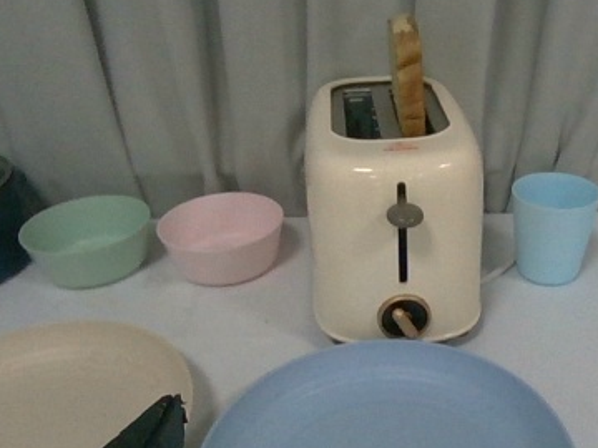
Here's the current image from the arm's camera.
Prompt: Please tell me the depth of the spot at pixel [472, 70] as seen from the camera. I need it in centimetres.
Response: 59.9 cm

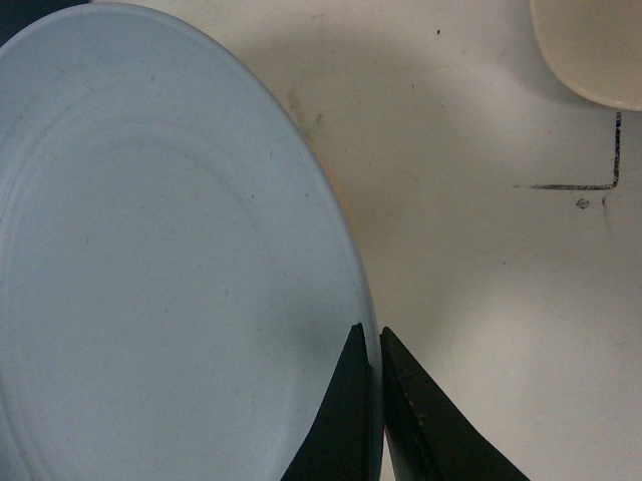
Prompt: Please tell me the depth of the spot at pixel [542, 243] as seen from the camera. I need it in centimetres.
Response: 18.3 cm

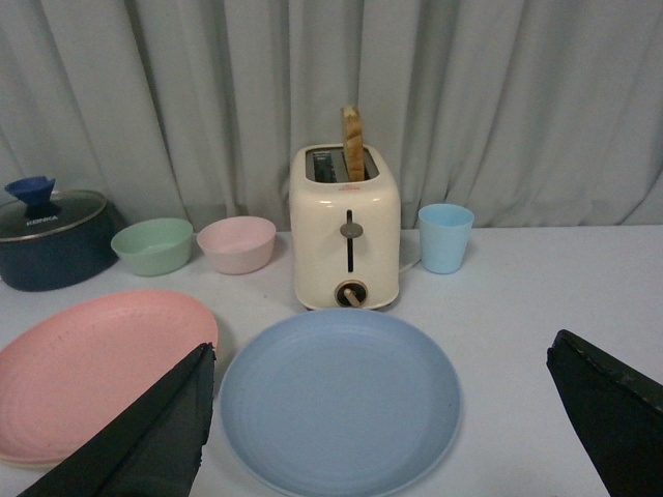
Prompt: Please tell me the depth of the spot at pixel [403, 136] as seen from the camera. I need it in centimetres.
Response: 60.3 cm

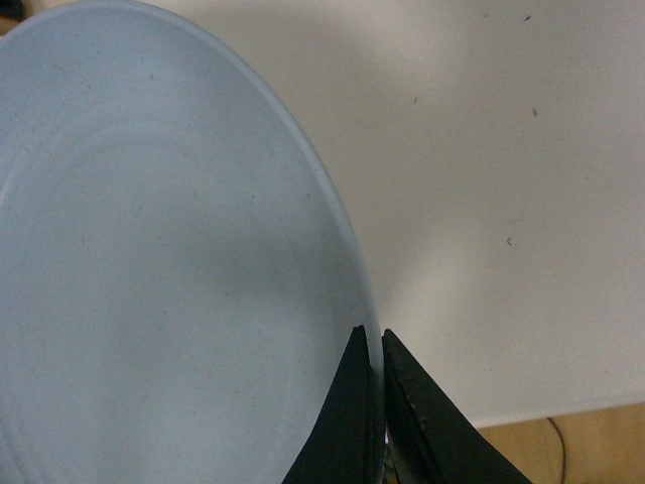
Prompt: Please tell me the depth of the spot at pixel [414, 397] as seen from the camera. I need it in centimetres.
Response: 7.3 cm

